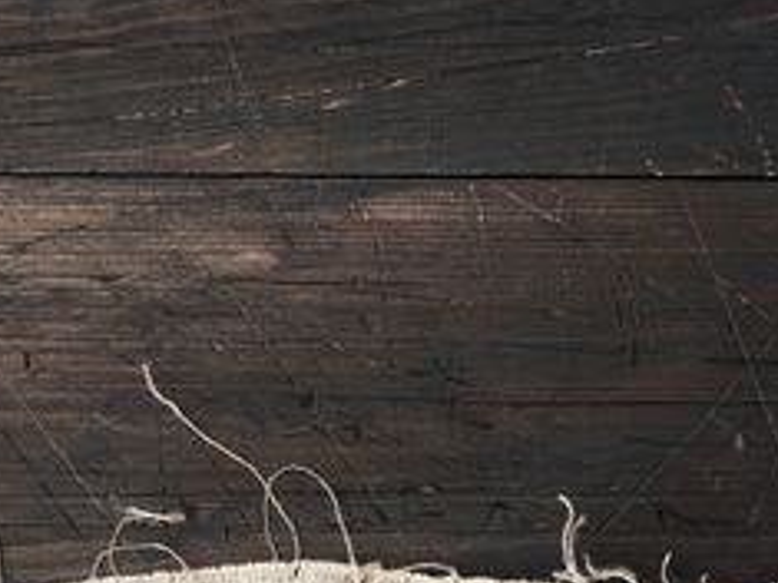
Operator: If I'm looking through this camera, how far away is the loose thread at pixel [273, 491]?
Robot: 0.735 m, roughly.
